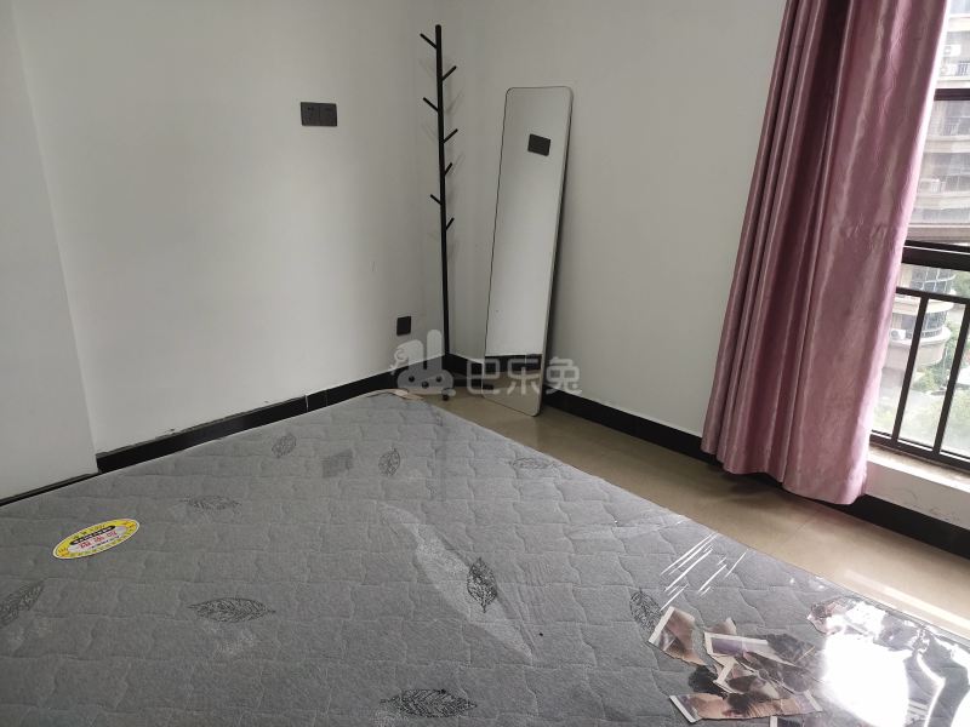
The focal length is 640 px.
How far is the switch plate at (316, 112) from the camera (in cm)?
276.3
